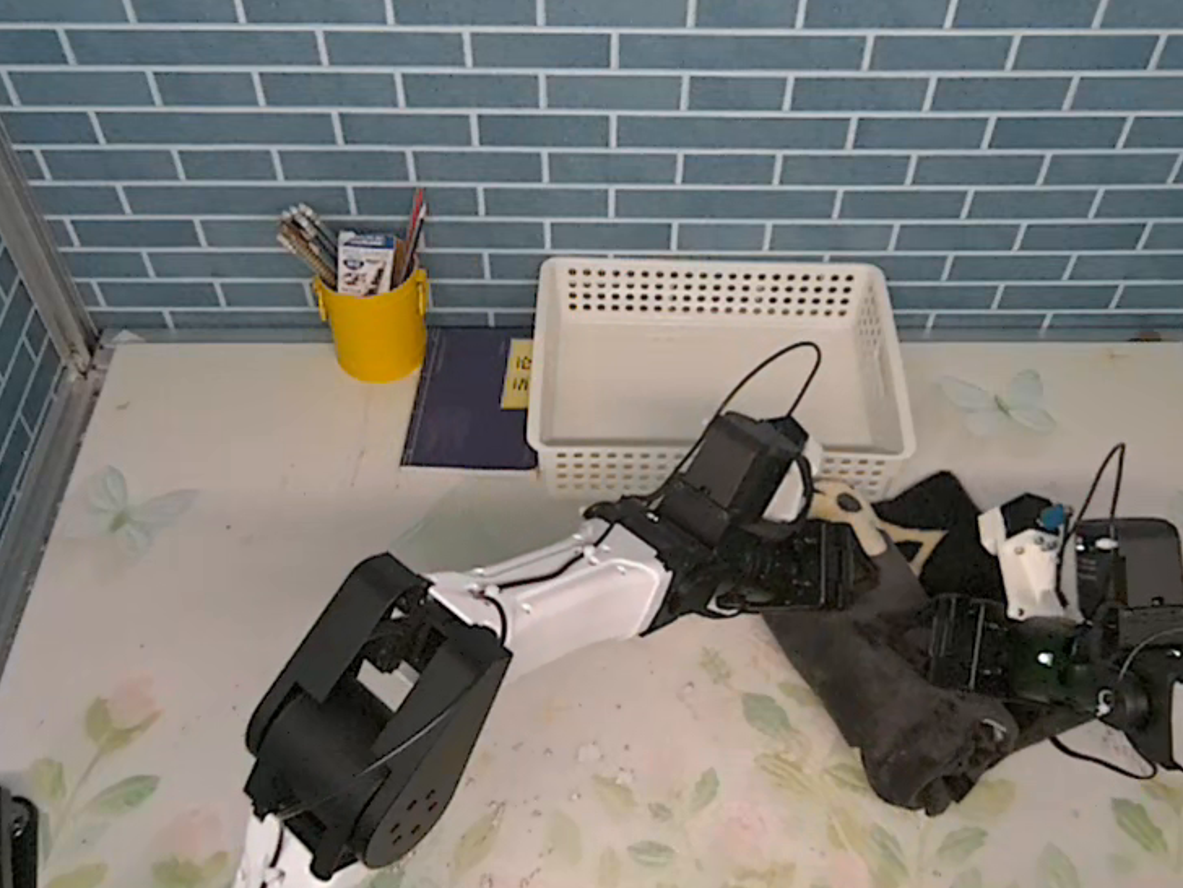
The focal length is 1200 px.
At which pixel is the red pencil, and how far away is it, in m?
(418, 210), 1.129 m
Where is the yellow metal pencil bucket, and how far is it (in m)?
(377, 337), 1.165 m
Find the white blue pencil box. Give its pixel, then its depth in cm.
(366, 261), 107.2 cm
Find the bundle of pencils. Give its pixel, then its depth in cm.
(298, 228), 107.4 cm
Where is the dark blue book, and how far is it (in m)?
(463, 365), 1.197 m
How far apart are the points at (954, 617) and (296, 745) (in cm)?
47.1
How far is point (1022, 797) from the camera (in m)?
0.922
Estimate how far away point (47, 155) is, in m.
1.098
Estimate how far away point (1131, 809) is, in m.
0.919
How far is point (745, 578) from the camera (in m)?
0.846
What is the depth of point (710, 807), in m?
0.917
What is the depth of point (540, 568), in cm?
66.7
